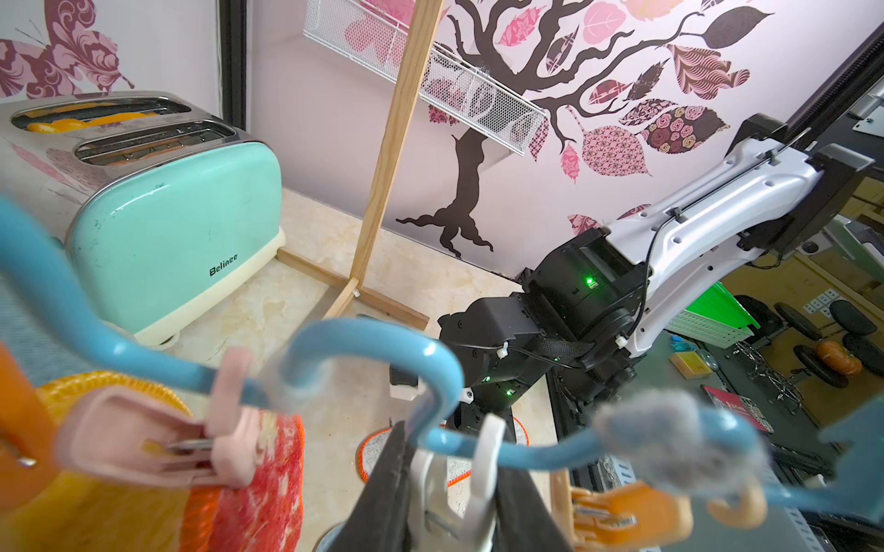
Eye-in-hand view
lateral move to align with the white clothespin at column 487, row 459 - right 1.0 cm
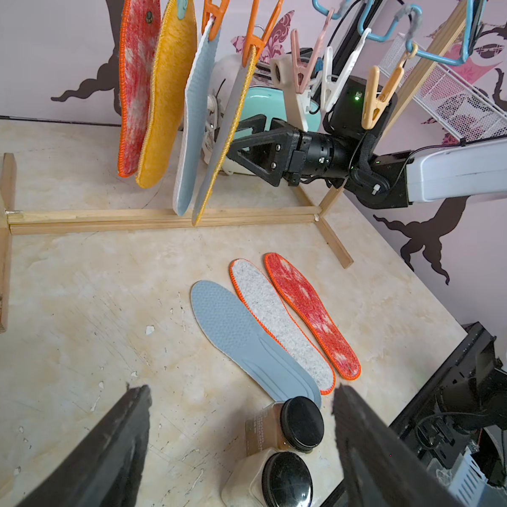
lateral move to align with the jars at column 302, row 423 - right 6.3 cm
